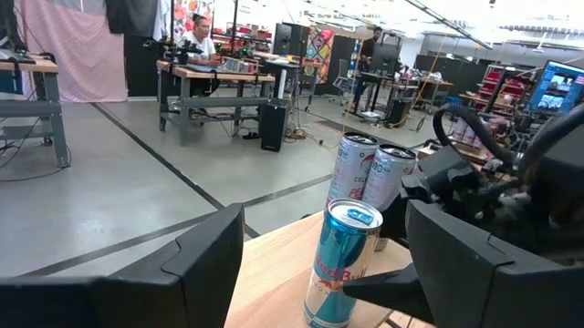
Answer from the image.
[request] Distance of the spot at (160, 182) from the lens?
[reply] 249.5cm
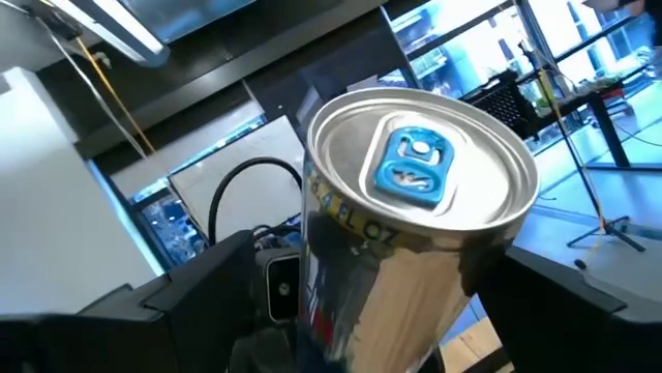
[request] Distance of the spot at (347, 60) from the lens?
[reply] 328.4cm
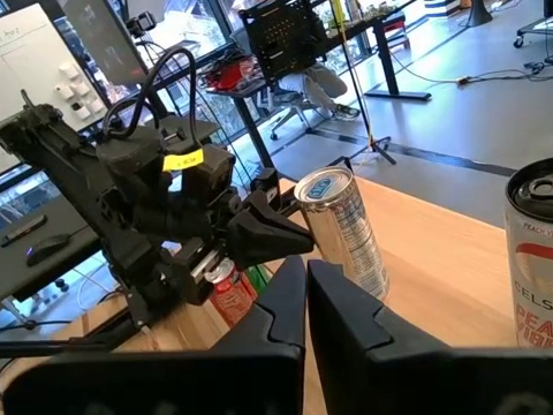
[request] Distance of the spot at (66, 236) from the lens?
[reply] 103.9cm
